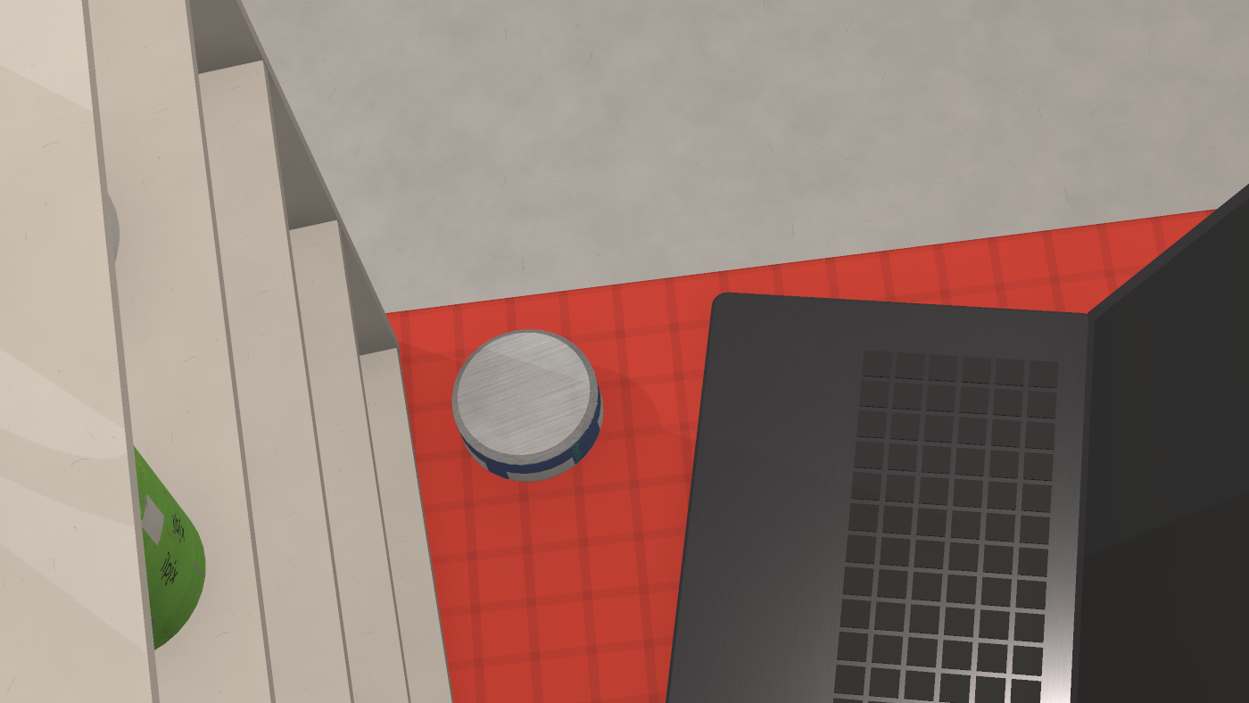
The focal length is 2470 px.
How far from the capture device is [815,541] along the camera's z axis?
1.385m

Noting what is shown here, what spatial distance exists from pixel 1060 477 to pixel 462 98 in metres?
1.138

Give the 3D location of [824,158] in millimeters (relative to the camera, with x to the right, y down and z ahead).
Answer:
(189, -182, 2329)

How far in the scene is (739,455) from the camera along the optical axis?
141.2 centimetres

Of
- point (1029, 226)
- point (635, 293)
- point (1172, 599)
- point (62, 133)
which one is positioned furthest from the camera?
point (1029, 226)

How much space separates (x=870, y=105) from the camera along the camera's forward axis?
2347 millimetres

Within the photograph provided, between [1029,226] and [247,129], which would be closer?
[247,129]

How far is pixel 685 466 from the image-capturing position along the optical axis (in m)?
1.426

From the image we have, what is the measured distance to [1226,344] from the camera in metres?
1.250

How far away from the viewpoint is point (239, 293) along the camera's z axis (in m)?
1.123

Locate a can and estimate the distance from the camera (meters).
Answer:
[527, 405], 1.415 meters

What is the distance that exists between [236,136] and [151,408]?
0.878ft

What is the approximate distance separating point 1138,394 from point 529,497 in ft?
1.153

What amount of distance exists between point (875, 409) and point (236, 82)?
439mm

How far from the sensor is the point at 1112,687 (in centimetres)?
128.5

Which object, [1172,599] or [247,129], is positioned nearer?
[247,129]

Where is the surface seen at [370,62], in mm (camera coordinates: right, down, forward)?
(-250, -285, 2431)

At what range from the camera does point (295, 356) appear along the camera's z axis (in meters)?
1.107
